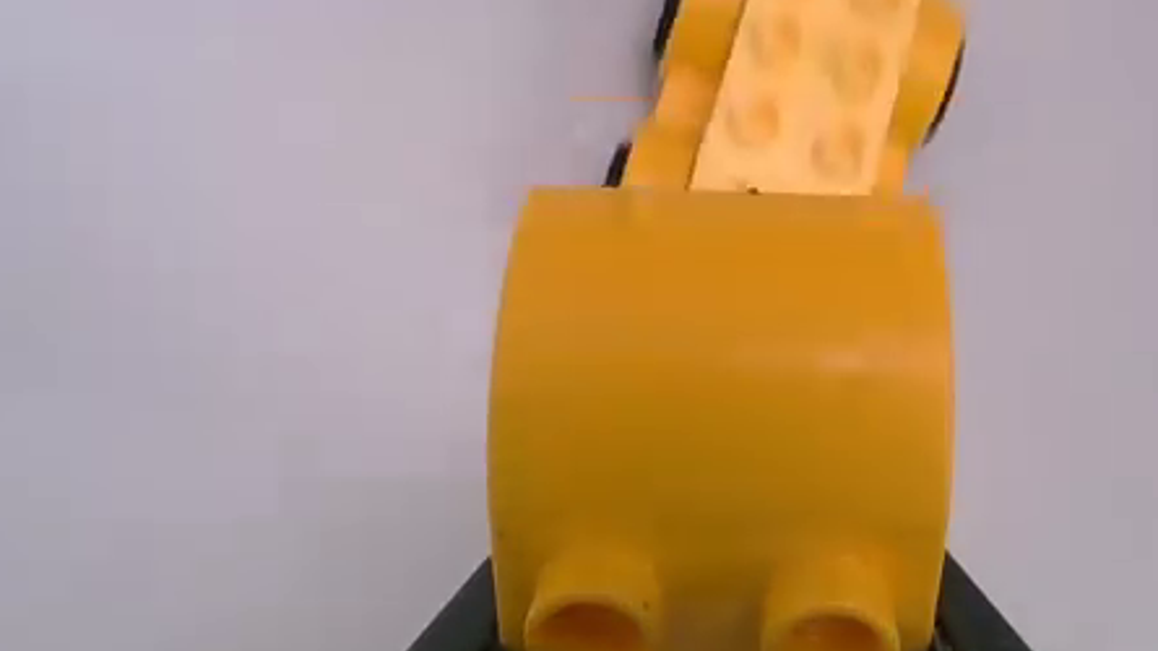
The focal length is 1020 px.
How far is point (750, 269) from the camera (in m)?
0.076
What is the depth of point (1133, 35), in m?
0.251
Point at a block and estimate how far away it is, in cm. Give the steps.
Location: (722, 428)
Edge pixels: (492, 513), (945, 526)
Size in the image = √((945 − 492)² + (526 − 513)²) = 453 px
True size ≈ 3.3 cm
Distance = focal length × true size ÷ size in the image = 1020 × 3.3 ÷ 453 = 7.4 cm
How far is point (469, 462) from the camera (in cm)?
19.6
